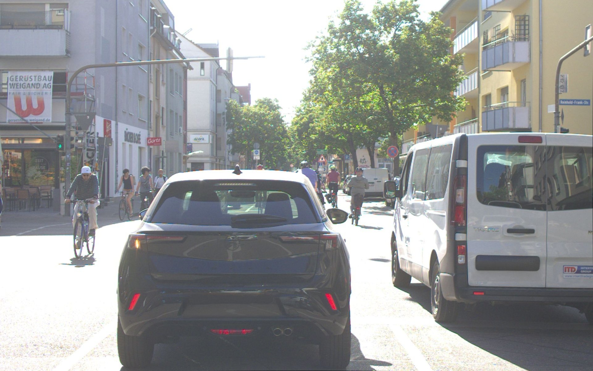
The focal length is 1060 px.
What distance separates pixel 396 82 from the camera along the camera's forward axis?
5065 cm

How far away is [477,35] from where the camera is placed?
6102 centimetres

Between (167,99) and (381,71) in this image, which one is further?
(167,99)

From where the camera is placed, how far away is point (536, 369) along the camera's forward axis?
8381mm

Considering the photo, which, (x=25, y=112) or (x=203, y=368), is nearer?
(x=203, y=368)

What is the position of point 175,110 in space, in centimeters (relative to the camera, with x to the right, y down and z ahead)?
(-800, -476, 7092)

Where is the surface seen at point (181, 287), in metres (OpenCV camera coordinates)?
(-0.80, 0.73, 7.44)

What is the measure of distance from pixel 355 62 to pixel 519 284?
42921 mm

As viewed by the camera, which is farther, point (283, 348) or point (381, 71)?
point (381, 71)

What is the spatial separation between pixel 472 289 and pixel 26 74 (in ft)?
115

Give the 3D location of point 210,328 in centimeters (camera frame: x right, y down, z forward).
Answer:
(-59, 102, 745)

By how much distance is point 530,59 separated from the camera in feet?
148

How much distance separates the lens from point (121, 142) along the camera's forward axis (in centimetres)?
4407

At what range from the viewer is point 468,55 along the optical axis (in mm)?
66068

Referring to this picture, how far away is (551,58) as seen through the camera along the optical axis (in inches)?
1762

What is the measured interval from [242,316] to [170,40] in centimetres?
6065

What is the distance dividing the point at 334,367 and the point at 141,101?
159ft

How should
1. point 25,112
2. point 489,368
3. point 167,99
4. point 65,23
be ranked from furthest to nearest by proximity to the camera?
point 167,99 > point 65,23 > point 25,112 > point 489,368

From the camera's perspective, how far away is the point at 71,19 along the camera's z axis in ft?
165

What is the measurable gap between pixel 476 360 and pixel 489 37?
50275 mm

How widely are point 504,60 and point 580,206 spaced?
3807 centimetres

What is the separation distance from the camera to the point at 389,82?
167ft

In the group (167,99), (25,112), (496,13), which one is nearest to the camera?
(25,112)
